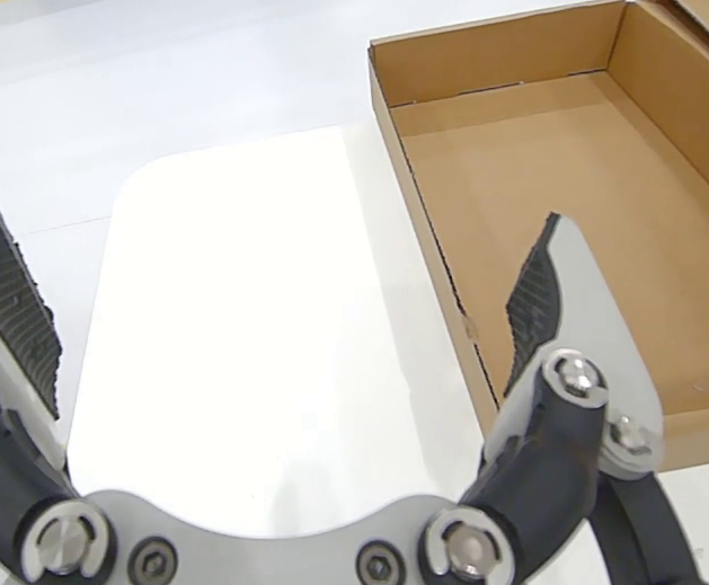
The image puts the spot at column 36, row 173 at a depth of 143.5 cm.
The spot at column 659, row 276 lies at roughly 35.5 cm from the camera.
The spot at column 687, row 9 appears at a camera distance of 38.7 cm.
